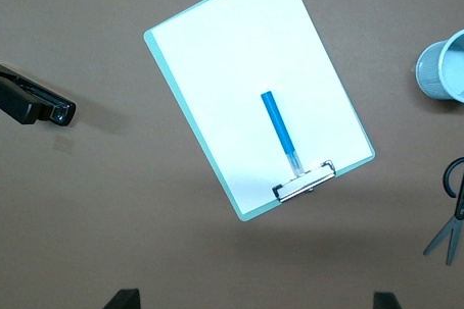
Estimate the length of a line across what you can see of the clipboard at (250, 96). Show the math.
Actual span ≈ 22.0 cm
Opposite edges: (191, 126), (328, 58)
Apparent span = √((328 - 191)² + (126 - 58)²) = 153 px
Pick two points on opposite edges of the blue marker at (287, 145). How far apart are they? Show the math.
Actual span ≈ 12.7 cm
Opposite edges: (265, 93), (300, 175)
Apparent span = √((300 - 265)² + (175 - 93)²) = 89 px
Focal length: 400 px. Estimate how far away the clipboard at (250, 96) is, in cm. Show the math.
Distance = focal length × actual span / apparent span = 400 × 22.0 / 153 = 57.5 cm
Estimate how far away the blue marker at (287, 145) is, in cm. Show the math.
Distance = focal length × actual span / apparent span = 400 × 12.7 / 89 = 57.1 cm
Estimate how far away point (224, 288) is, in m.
0.60
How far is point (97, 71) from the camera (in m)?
0.57
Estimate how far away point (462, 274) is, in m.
0.59
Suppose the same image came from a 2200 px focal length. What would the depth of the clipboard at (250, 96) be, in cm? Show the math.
Distance = focal length × actual span / apparent span = 2200 × 22.0 / 153 = 316.3 cm
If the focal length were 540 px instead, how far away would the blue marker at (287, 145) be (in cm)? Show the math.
Distance = focal length × actual span / apparent span = 540 × 12.7 / 89 = 77.1 cm
